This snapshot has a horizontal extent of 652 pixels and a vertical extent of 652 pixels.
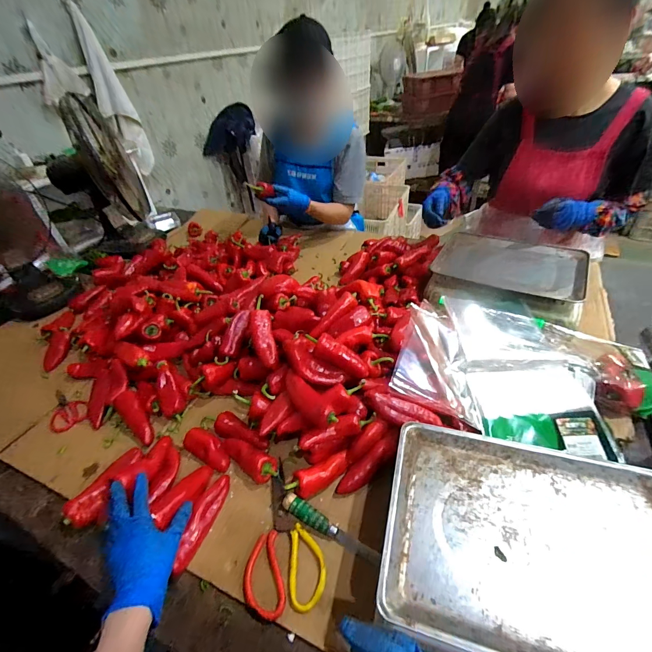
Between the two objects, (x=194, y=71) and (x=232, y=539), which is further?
(x=194, y=71)

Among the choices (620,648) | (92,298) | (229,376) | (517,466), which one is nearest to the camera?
(620,648)

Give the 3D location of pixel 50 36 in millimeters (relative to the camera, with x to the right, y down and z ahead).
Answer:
(-1064, -1115, 1283)

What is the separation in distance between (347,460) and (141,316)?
0.631 metres

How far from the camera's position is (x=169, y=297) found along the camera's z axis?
0.918 metres

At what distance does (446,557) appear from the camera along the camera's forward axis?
0.404 m

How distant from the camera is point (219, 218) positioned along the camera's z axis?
1.492 m

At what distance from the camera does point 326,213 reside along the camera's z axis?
117.4 cm

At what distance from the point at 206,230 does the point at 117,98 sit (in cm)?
80.7

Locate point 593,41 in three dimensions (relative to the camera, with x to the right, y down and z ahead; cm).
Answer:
(61.0, -64.8, 75.8)

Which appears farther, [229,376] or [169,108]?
[169,108]

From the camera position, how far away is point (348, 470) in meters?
0.583

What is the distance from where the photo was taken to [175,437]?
0.710 meters

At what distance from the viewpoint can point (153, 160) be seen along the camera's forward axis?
1.781 metres

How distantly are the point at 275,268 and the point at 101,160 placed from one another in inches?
27.16

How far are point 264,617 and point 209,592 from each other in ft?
0.305

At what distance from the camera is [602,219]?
2.938 ft

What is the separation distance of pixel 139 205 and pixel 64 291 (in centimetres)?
43.5

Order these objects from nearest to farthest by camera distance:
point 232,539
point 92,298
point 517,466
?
1. point 517,466
2. point 232,539
3. point 92,298

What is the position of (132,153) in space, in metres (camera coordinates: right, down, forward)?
(-0.907, -0.806, 1.557)

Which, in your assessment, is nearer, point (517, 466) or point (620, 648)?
point (620, 648)

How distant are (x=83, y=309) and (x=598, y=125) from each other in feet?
5.170

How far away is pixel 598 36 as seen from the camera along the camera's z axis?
2.462 ft
